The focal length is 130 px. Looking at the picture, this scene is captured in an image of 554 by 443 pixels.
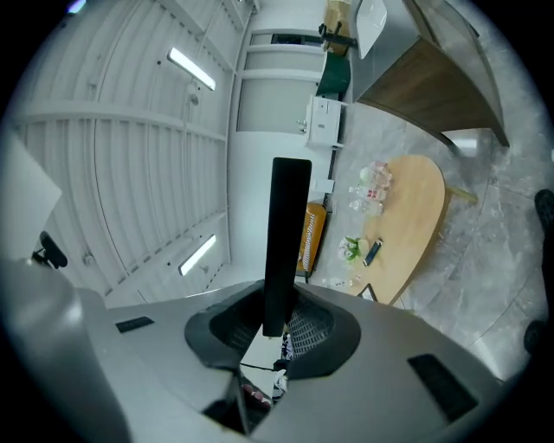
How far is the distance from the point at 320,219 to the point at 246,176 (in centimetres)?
221.8

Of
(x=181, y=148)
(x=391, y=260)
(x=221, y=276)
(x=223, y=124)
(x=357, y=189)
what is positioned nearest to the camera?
(x=391, y=260)

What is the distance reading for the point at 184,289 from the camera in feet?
7.518

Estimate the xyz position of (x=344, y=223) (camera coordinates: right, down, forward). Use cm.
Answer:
(118.2, 10.0, 215.0)

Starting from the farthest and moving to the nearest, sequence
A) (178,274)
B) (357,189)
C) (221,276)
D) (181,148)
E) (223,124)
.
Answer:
(221,276), (223,124), (178,274), (181,148), (357,189)

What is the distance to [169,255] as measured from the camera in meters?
1.719

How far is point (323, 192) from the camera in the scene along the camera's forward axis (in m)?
2.974

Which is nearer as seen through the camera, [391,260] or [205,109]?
[391,260]

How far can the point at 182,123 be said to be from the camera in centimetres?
146.8

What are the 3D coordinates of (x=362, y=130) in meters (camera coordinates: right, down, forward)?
(1.343, -1.391, 1.607)

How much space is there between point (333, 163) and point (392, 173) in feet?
9.044

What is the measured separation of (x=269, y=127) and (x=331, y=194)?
2299 millimetres

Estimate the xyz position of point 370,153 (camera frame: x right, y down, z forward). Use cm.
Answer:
(127.0, -88.4, 145.2)

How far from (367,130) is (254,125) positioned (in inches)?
104.45

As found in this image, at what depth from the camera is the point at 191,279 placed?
2557mm

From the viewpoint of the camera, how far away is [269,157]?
3133 millimetres

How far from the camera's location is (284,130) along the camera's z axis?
290.7 centimetres

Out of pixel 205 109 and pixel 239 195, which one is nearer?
pixel 205 109

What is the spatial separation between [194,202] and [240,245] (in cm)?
213.5

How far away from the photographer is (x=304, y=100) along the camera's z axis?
2.591 m

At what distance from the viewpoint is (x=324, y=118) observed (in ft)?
7.291

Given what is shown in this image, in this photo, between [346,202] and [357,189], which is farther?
[346,202]

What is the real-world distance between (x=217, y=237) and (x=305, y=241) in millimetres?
2584
